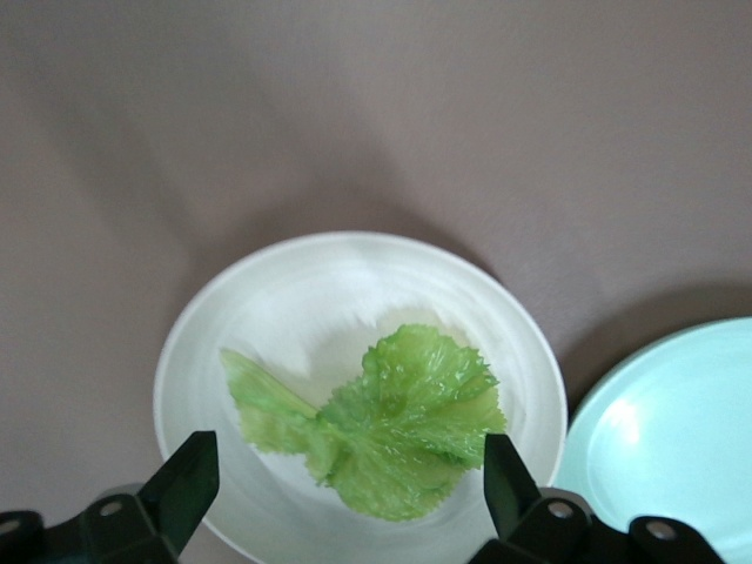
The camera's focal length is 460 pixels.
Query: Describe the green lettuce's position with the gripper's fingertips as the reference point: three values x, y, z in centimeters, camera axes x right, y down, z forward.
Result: [1.9, 2.6, 10.1]
